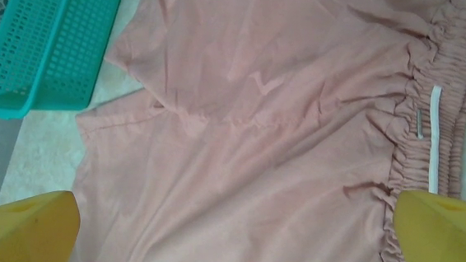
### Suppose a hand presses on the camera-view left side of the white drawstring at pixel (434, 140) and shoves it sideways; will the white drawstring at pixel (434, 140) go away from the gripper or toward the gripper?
away from the gripper

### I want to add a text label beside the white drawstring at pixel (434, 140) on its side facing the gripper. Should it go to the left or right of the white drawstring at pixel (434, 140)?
left

